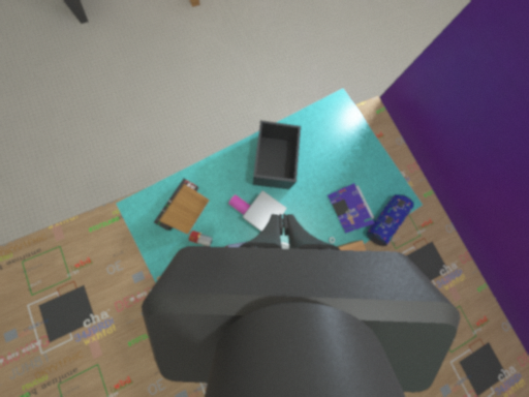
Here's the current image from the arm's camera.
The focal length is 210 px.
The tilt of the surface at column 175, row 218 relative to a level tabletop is 39°.
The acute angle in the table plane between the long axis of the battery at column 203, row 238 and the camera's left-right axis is 18°.
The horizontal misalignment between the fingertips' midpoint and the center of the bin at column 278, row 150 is 7.3 inches.
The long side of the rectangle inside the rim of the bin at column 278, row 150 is 5.0 inches.
